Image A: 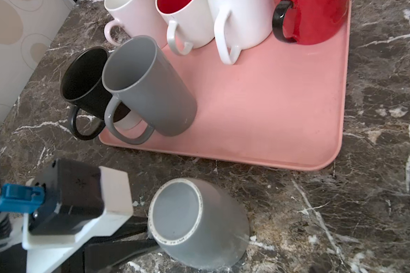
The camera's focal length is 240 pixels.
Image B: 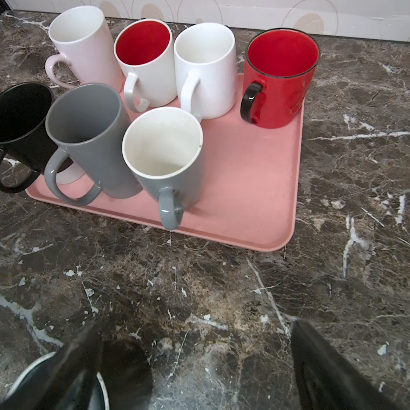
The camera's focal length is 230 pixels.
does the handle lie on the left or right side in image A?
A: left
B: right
A

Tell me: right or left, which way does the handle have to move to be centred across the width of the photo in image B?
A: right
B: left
A

